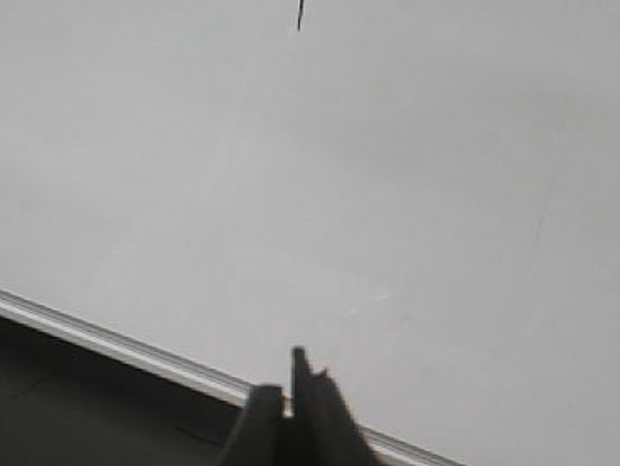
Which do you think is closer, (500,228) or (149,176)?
(500,228)

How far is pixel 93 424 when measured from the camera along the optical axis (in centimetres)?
119.8

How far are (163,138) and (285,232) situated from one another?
0.278ft

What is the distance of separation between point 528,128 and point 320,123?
0.333 feet

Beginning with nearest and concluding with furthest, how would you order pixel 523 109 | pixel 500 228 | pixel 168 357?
pixel 523 109
pixel 500 228
pixel 168 357

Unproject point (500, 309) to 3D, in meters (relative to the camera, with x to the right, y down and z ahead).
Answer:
(0.098, 0.039, 0.431)

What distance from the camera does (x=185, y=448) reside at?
1.186 metres

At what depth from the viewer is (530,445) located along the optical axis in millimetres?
456

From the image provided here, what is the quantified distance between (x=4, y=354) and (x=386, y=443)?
0.921m

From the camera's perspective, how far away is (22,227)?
0.499 metres

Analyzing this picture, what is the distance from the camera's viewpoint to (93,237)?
0.487 m

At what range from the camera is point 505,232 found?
41.5 cm

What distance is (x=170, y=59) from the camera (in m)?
0.432

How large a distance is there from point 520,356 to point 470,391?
3.6 centimetres

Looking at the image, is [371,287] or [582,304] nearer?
[582,304]

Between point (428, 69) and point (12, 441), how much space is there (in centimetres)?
99.6

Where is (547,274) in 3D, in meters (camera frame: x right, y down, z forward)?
(0.118, 0.020, 0.416)

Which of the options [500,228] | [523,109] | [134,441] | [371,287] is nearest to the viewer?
[523,109]

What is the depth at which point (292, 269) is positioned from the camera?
1.501 ft

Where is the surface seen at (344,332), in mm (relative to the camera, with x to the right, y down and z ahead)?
(19, 56, 463)

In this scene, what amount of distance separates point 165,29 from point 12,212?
0.518ft

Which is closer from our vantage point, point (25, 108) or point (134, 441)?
point (25, 108)

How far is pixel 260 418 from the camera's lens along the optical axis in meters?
0.100
